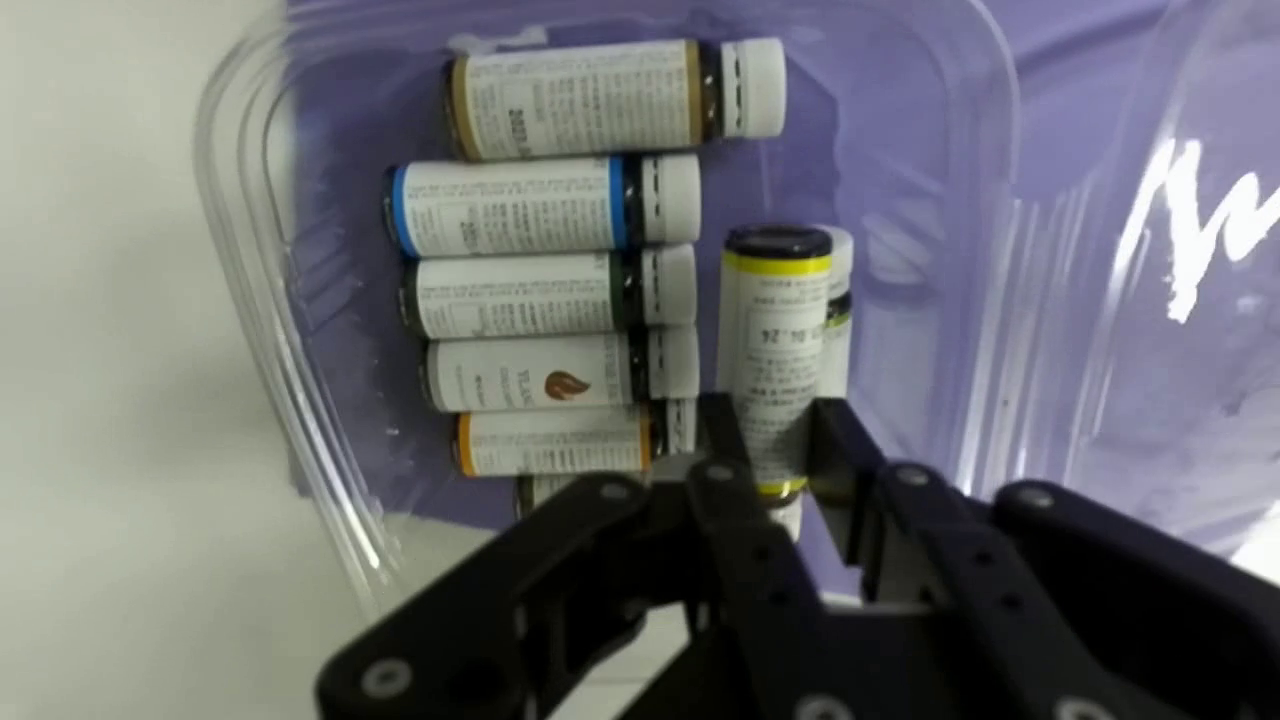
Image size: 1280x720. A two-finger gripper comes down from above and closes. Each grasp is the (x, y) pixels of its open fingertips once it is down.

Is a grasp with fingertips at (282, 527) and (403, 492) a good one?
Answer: Yes

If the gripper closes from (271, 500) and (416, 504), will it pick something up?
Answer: Yes

